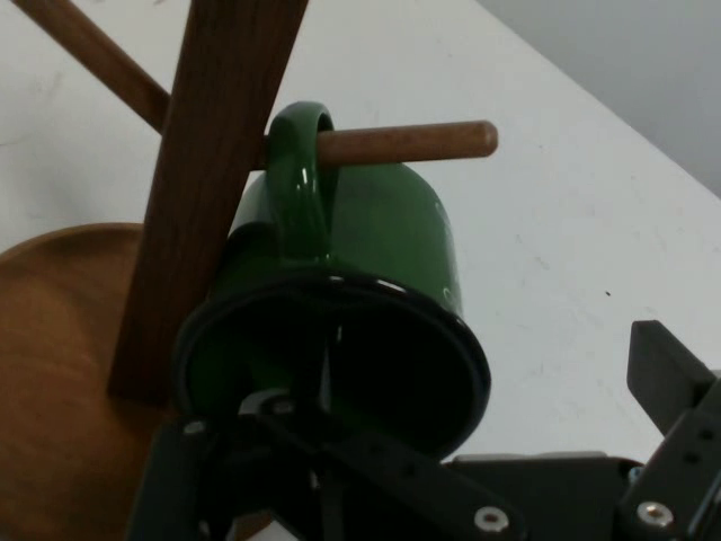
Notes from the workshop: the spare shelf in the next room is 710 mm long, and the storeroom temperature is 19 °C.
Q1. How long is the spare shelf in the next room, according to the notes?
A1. 710 mm long

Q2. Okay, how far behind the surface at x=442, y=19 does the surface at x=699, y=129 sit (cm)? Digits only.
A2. 31.5

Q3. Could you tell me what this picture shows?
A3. A green mug with a dark rim hangs by its handle from a peg on a wooden stand, with black gripper parts in front of it and a pale surface behind.

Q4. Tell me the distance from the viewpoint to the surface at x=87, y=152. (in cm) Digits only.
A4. 34.7

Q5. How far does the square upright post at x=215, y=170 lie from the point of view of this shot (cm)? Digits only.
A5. 17.2

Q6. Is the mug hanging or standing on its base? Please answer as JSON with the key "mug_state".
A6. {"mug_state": "hanging"}

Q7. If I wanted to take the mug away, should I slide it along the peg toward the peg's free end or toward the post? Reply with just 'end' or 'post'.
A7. End

